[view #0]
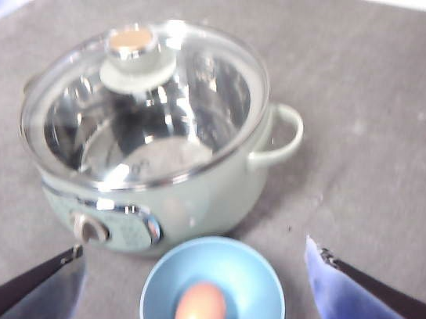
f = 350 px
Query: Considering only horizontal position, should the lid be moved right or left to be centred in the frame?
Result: Right.
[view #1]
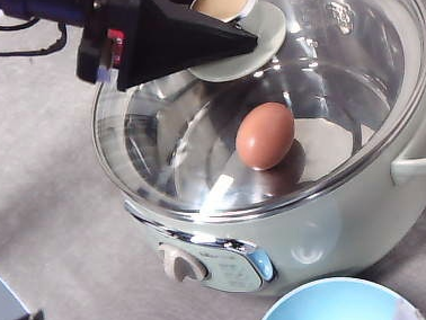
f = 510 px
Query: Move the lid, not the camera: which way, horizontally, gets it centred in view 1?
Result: Left.
